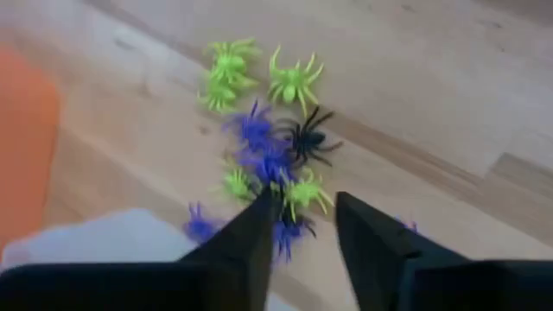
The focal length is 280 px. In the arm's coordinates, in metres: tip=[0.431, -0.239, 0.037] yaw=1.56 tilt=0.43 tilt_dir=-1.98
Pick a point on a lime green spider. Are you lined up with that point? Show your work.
Lime green spider: pixel (229, 68)
Where the gripper would land: (330, 179)
Offset right in the image ≈ -0.053 m
Offset up in the image ≈ 0.054 m
Image right, in the arm's axes = (cos(yaw), sin(yaw)) = (cos(1.56), sin(1.56)) = (0.011, 1.000)
Image up, in the arm's axes = (-sin(yaw), cos(yaw)) = (-1.000, 0.011)
Move = offset right * image right + offset up * image up = -0.053 * (0.011, 1.000) + 0.054 * (-1.000, 0.011) = (-0.055, -0.052) m
New position = tip + move = (0.431, -0.239) + (-0.055, -0.052) = (0.376, -0.291) m
Distance to move = sqrt((-0.055)^2 + (-0.052)^2) = 0.076 m
Lined up (within 0.02 m)? 0.076 >= 0.02, so no
